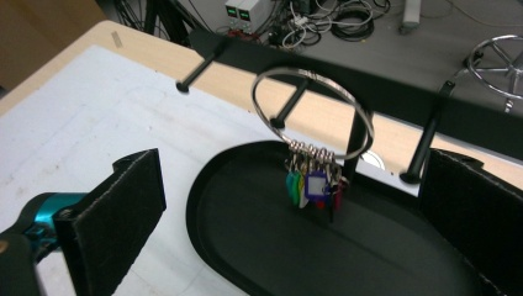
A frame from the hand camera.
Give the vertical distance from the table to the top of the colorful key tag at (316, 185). It reaches 8.0 centimeters.
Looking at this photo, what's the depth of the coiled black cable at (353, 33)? Estimated at 140.0 centimeters.
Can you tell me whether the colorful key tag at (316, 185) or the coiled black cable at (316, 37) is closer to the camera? The colorful key tag is closest.
